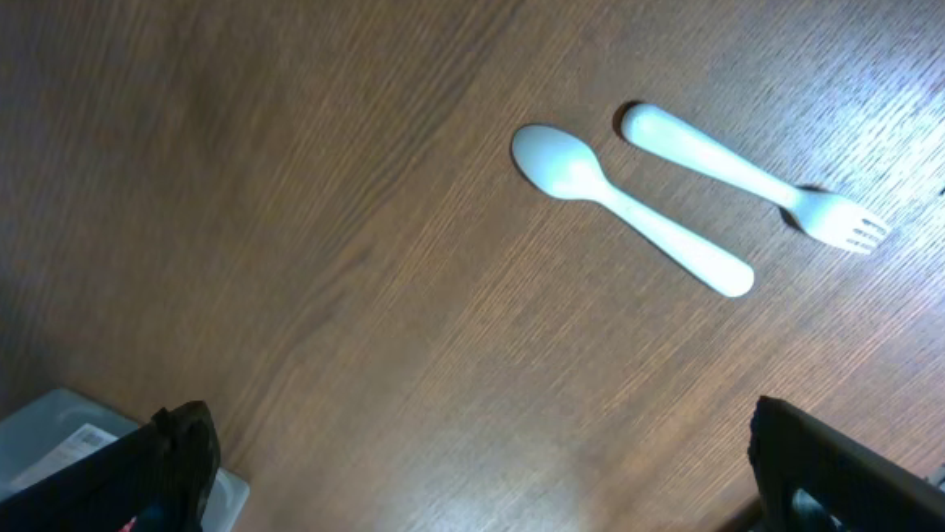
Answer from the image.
<question>Which direction and how far sideways to align the fingertips with the fork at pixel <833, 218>, in centimeters?</question>
<answer>Right: 19.2 centimetres</answer>
<question>Given the gripper's current pointing direction, how far ahead of the fingertips is the spoon at pixel <556, 159>, in centimeters?</question>
<answer>20.3 centimetres</answer>
<question>Camera view: the spoon at pixel <556, 159> left or right of the gripper?</question>
<answer>Right</answer>
